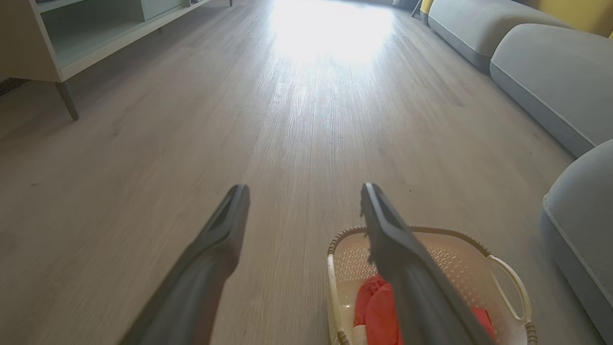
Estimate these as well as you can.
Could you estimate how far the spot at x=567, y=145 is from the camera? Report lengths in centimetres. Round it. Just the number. 106
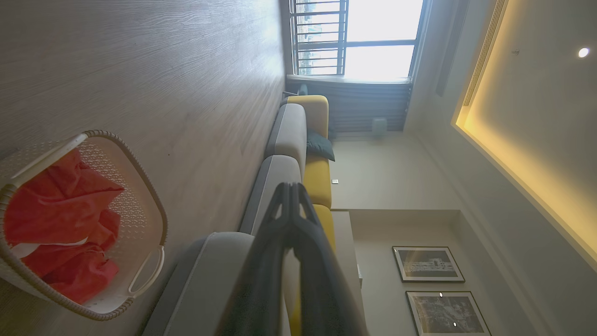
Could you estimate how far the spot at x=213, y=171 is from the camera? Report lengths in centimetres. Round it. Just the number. 109
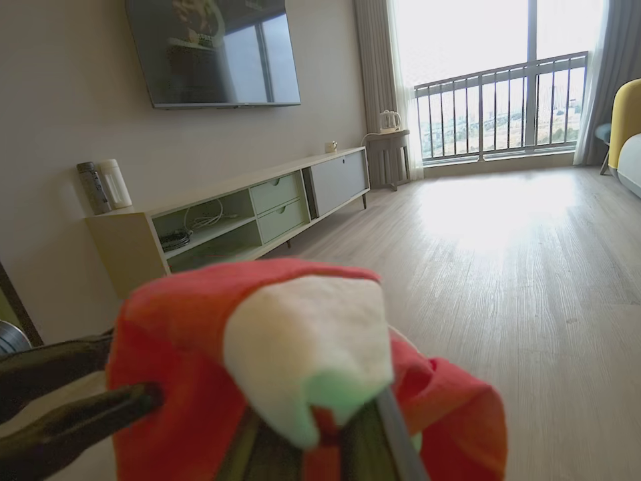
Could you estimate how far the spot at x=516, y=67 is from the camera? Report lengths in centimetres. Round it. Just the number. 290
